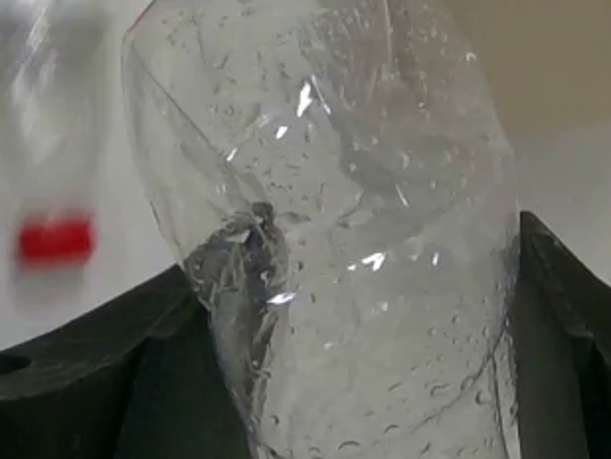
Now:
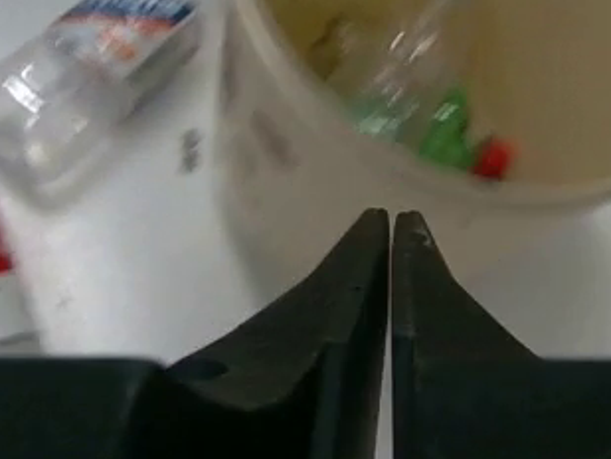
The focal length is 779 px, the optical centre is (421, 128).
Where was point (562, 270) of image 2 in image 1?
out of view
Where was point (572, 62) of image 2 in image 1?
out of view
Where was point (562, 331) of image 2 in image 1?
[596, 215]
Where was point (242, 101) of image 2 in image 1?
out of view
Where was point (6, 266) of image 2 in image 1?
out of view
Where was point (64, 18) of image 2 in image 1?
out of view
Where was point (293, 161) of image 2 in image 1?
out of view
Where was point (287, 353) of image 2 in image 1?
on the gripper
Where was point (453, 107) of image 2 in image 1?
out of view
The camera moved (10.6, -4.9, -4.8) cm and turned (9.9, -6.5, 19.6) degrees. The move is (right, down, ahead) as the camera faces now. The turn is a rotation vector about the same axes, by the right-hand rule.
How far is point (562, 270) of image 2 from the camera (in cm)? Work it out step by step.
Match in image 1: out of view, so can't triangulate
Estimated depth ≈ 57.0 cm
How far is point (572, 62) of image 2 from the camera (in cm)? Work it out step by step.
Match in image 1: out of view, so can't triangulate
Estimated depth ≈ 44.3 cm
